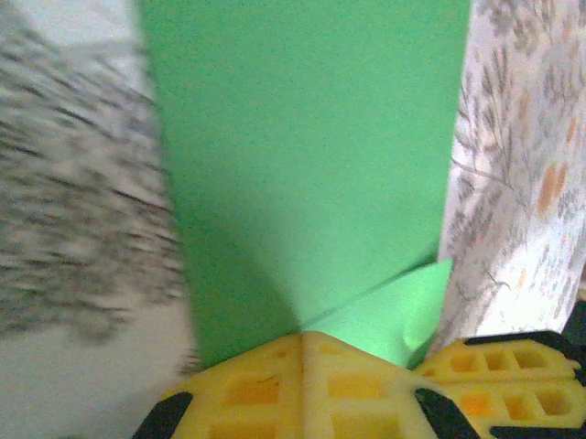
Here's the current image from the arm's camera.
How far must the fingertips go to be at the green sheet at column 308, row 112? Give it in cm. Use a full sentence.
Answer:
Distance from the claw tips to the green sheet at column 308, row 112 is estimated at 6.0 centimeters.
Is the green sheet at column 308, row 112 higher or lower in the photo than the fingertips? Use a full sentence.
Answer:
In the photo, the green sheet at column 308, row 112 appears higher than the fingertips.
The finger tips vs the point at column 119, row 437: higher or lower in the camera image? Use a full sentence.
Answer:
In the camera image, the finger tips appear higher than the point at column 119, row 437.
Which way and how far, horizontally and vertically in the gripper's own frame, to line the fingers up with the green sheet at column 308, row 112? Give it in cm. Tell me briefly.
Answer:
The gripper should go 0.1 centimeters right and 5.9 centimeters up.
